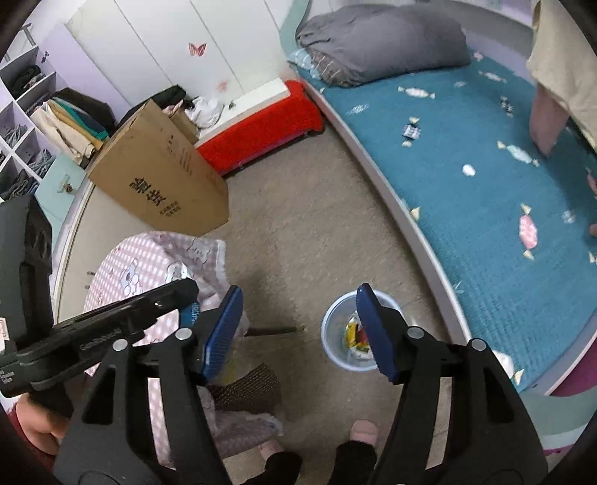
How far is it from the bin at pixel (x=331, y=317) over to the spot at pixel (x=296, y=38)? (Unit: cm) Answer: about 155.5 centimeters
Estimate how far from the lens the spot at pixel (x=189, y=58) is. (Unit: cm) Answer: about 106.4 centimeters
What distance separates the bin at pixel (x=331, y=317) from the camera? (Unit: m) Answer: about 0.674 meters
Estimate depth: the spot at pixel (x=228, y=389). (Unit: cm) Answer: about 46.3 centimeters
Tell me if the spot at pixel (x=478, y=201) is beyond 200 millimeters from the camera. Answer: yes
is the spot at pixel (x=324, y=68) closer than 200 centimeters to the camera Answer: yes
